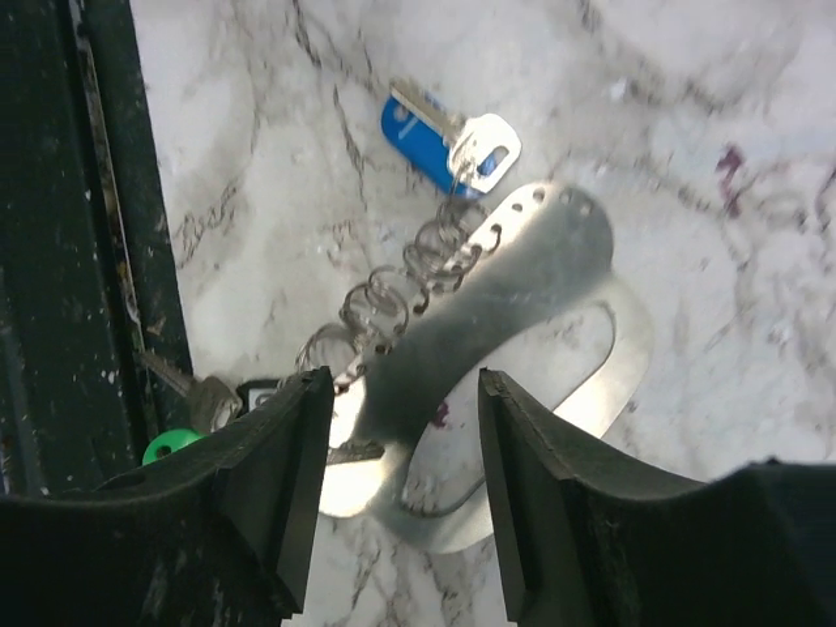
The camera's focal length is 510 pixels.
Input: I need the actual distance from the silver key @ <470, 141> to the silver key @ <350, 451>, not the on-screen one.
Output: Roughly 12.2 cm
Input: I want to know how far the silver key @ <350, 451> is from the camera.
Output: Roughly 19.3 cm
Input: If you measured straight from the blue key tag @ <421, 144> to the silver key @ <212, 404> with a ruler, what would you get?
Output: Roughly 12.6 cm
